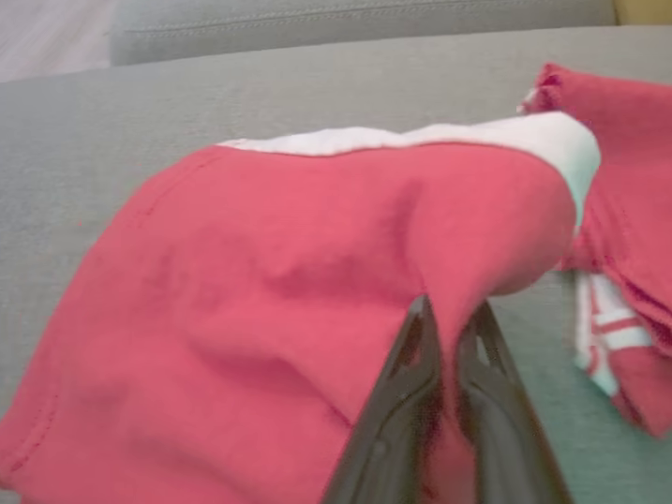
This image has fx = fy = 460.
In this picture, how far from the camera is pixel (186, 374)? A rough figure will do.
13 cm.
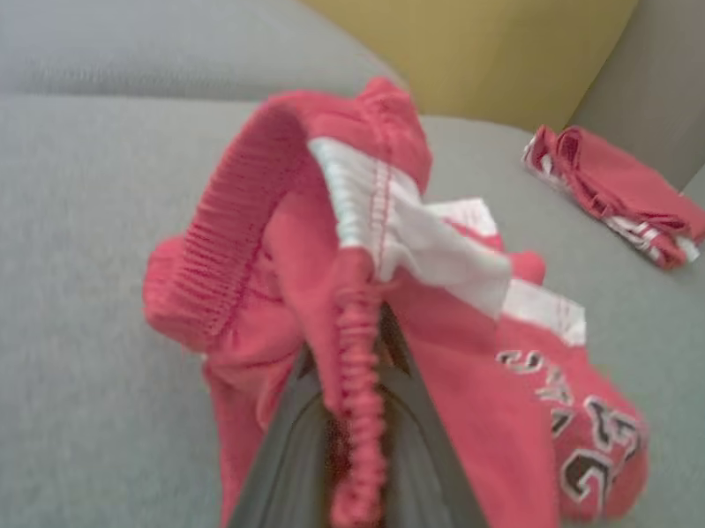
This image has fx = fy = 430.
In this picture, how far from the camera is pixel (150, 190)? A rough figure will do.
22 cm.
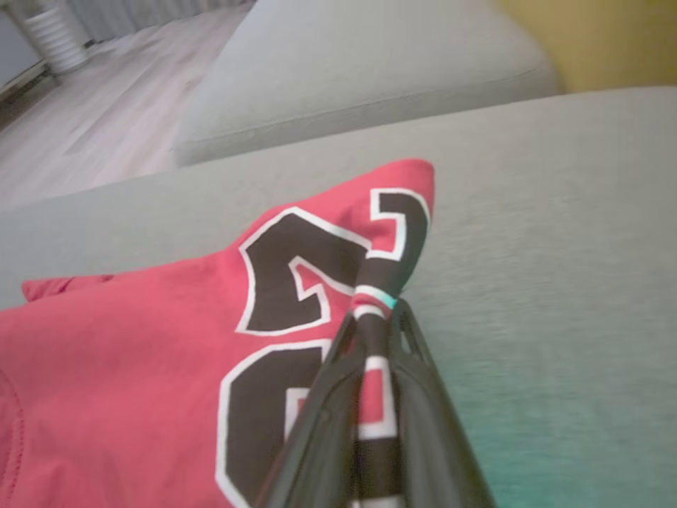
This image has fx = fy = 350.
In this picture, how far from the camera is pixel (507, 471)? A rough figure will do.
11 cm.
